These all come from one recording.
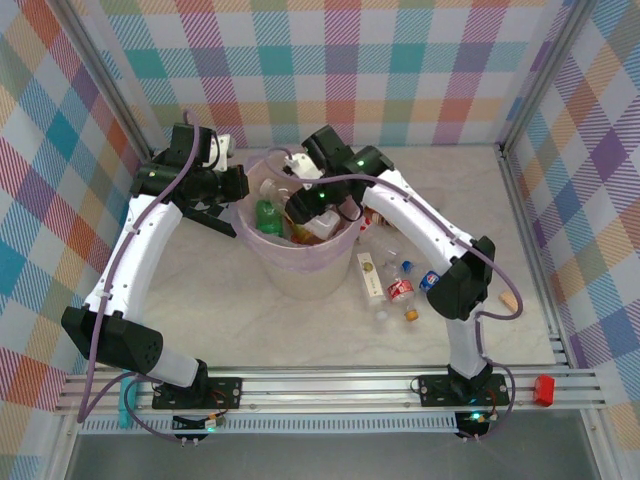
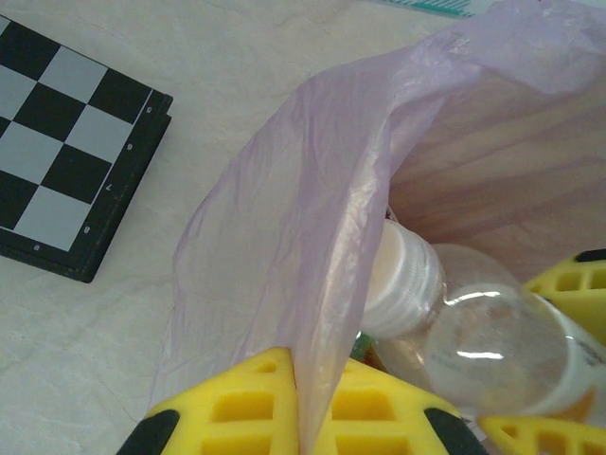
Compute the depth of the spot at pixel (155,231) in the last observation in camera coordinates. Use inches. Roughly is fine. 14 in
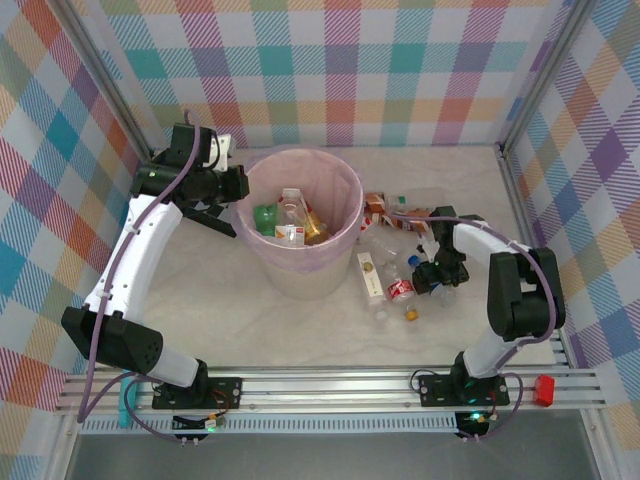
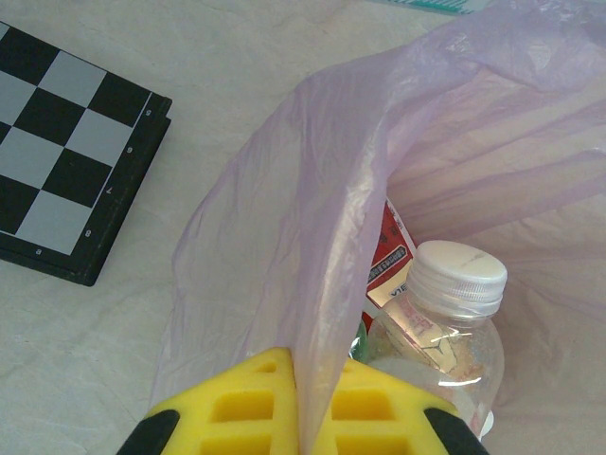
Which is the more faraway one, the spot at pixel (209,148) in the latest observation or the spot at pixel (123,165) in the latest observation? the spot at pixel (209,148) in the latest observation
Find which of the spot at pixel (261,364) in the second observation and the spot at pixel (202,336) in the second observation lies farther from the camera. the spot at pixel (202,336) in the second observation
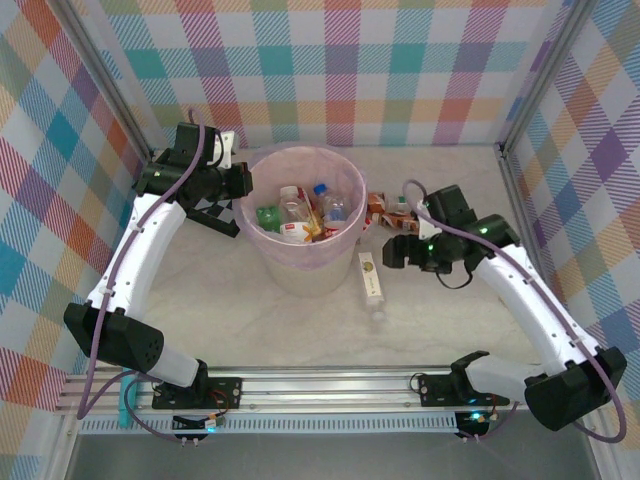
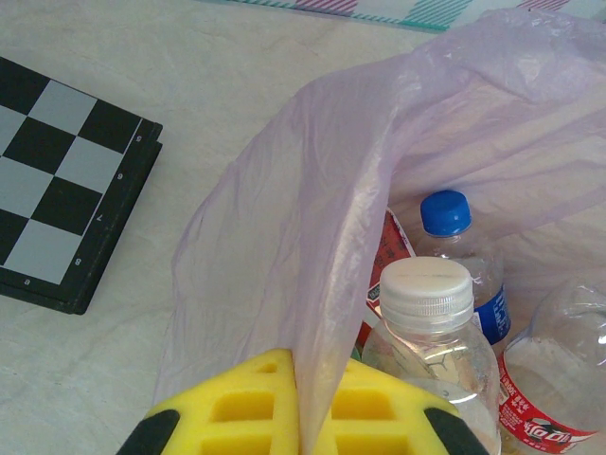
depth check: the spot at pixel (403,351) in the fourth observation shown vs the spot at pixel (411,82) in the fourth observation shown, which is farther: the spot at pixel (403,351) in the fourth observation shown
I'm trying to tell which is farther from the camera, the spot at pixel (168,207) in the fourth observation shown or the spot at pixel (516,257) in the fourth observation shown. the spot at pixel (168,207) in the fourth observation shown
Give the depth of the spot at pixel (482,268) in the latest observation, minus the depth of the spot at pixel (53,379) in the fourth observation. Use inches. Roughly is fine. -2 in
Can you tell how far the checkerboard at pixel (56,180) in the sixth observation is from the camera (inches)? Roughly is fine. 12 in
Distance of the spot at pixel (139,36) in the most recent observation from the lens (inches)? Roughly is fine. 16 in
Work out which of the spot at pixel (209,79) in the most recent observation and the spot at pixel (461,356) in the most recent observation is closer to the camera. the spot at pixel (461,356) in the most recent observation
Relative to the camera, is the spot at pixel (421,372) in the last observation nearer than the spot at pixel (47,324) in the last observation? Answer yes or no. yes
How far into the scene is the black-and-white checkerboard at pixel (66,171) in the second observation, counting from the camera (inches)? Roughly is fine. 12 in
